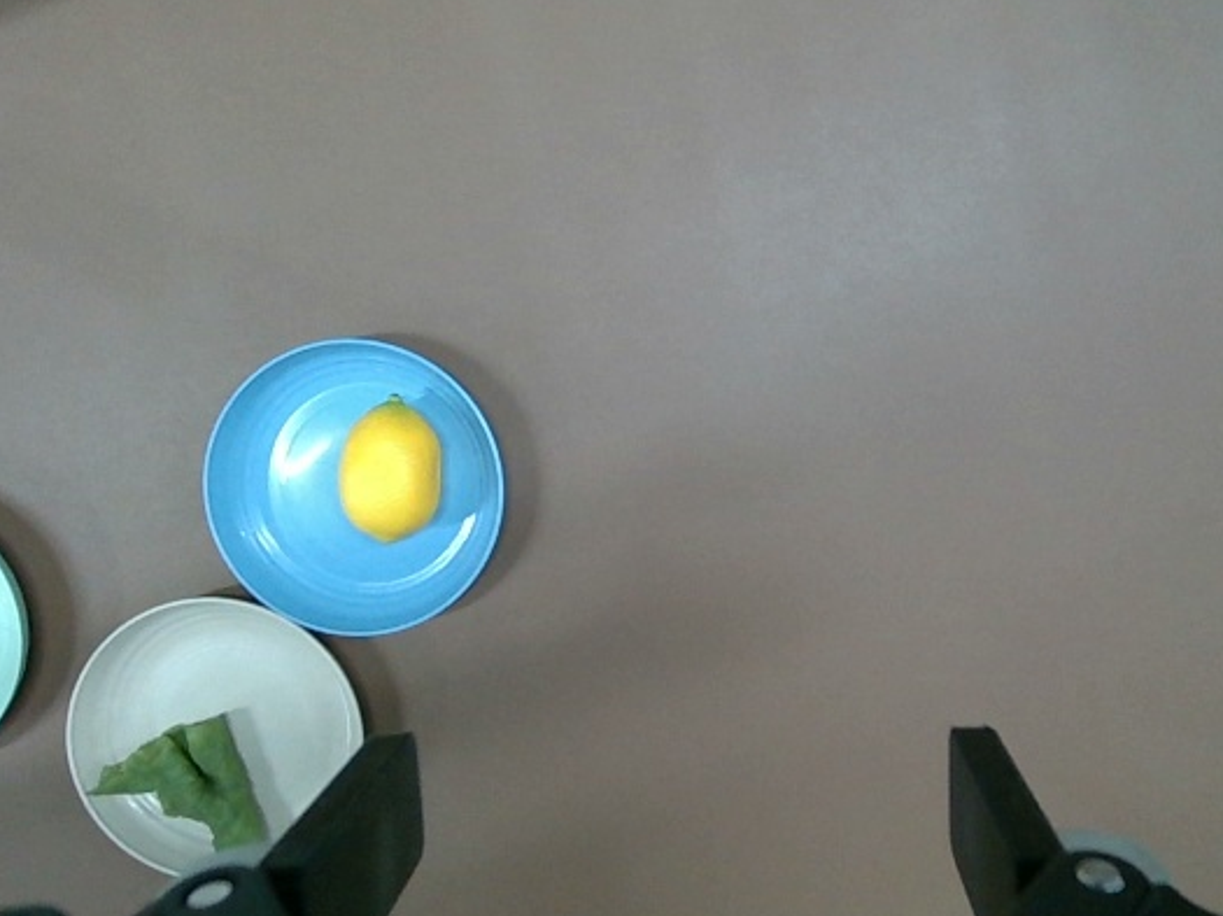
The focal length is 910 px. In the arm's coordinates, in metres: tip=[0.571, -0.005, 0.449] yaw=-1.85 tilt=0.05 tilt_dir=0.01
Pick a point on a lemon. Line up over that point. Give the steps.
Lemon: pixel (392, 455)
Where the gripper would land: (733, 455)
Gap right in the image: about -0.208 m
Gap up in the image: about 0.008 m
Image right, in the arm's axes = (cos(yaw), sin(yaw)) = (cos(-1.85), sin(-1.85)) = (-0.276, -0.961)
Image up, in the arm's axes = (-sin(yaw), cos(yaw)) = (0.961, -0.276)
Move = gap right * image right + gap up * image up = -0.208 * (-0.276, -0.961) + 0.008 * (0.961, -0.276) = (0.065, 0.198) m
New position = tip + move = (0.571, -0.005) + (0.065, 0.198) = (0.636, 0.193) m
Distance to move = sqrt(0.065^2 + 0.198^2) = 0.208 m
Lined up already (within 0.02 m)? 0.208 >= 0.02, so no
